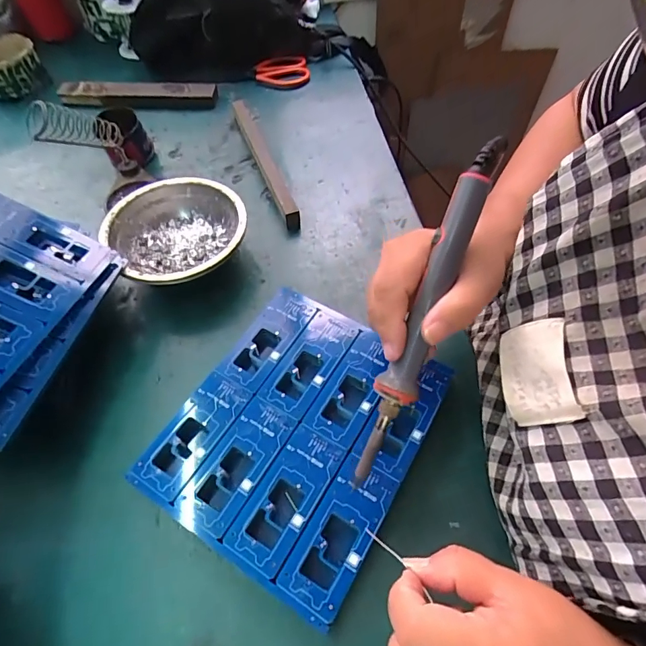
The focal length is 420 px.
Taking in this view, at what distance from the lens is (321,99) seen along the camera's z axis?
1.771 ft

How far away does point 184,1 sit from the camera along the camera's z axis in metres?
0.508

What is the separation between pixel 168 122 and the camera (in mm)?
522

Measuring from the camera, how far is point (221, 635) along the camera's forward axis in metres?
0.252

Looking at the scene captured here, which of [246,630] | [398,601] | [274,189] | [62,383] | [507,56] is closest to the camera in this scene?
[398,601]

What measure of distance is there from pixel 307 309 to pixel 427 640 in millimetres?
238

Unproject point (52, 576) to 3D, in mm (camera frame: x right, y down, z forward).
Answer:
(-179, 168, 276)

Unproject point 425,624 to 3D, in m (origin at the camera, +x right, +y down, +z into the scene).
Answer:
(0.045, 0.133, 0.185)

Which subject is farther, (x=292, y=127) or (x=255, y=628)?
(x=292, y=127)

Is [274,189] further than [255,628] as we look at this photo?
Yes

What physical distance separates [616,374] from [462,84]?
73.4 cm

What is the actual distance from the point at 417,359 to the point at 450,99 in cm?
71.7

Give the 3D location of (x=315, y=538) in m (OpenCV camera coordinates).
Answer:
(-0.004, 0.136, 0.262)

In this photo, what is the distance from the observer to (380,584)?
27.2 cm

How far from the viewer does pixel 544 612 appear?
0.644ft

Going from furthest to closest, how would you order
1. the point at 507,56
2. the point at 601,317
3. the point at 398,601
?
the point at 507,56 > the point at 601,317 > the point at 398,601

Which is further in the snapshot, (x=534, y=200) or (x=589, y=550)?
(x=534, y=200)

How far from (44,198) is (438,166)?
2.318 ft

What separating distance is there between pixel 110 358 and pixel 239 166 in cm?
25.8

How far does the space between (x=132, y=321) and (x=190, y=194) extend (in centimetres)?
13.9

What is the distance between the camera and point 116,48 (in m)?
0.589

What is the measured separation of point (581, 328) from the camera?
0.746 feet

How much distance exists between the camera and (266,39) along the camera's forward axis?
0.551 m
